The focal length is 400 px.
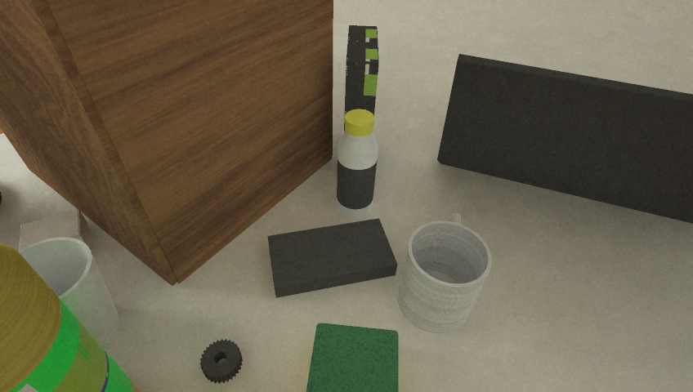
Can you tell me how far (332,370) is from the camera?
0.32 meters

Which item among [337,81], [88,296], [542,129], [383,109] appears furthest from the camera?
[337,81]

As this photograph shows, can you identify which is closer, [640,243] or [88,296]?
[88,296]

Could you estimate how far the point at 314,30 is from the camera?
0.41m

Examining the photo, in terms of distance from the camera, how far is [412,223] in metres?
0.47

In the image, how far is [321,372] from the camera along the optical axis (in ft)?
1.04

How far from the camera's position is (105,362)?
0.26 m

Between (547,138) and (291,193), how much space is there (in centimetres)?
29.9

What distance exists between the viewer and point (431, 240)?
1.260ft

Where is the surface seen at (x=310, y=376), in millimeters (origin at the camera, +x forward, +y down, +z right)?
(315, 142, -28)

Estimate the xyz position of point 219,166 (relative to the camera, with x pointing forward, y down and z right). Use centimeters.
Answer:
(37.8, -2.8, -12.1)

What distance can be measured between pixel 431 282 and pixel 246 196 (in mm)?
220

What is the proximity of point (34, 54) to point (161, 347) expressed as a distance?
250 mm

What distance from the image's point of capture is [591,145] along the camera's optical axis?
40.9cm

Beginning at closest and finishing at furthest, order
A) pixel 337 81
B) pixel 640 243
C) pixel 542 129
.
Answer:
1. pixel 542 129
2. pixel 640 243
3. pixel 337 81

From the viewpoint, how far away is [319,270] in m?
0.40

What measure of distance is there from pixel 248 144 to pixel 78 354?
0.23 meters

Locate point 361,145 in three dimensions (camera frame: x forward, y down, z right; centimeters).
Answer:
(40.8, -5.1, 1.5)

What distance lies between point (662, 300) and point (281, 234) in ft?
1.30

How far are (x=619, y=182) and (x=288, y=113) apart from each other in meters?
0.38

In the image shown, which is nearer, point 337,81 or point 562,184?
point 562,184

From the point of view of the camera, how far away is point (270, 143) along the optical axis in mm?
427

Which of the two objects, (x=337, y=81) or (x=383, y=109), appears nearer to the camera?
(x=383, y=109)
